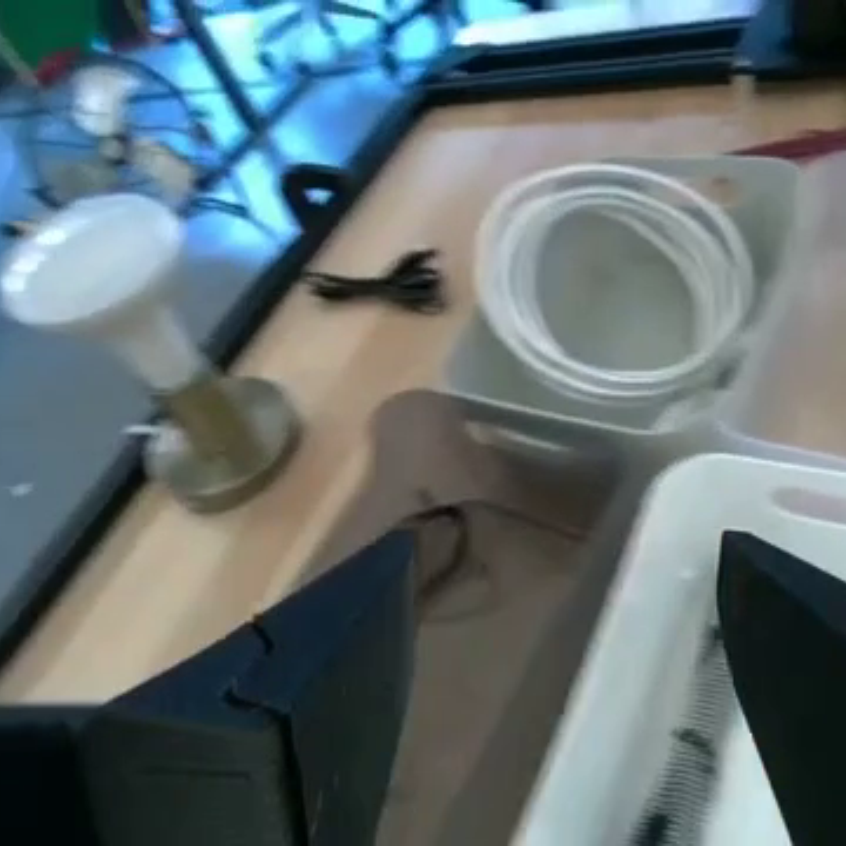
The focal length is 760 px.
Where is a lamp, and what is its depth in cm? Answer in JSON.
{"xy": [83, 283], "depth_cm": 37.3}
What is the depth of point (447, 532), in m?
0.41
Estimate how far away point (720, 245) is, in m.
0.43
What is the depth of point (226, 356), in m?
0.57
